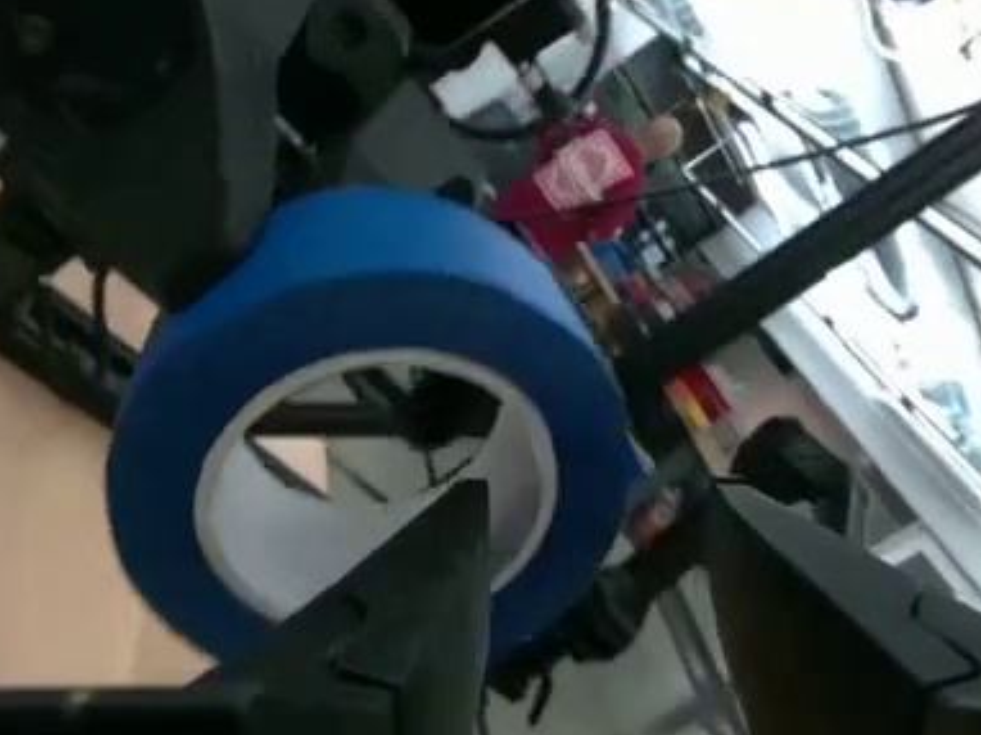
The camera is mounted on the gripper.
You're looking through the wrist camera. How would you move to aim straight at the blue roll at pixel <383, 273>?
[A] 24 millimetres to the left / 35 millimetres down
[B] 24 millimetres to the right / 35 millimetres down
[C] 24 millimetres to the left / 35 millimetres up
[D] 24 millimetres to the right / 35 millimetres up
[C]
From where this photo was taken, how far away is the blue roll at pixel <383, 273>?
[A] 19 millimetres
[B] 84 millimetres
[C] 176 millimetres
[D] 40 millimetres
[B]
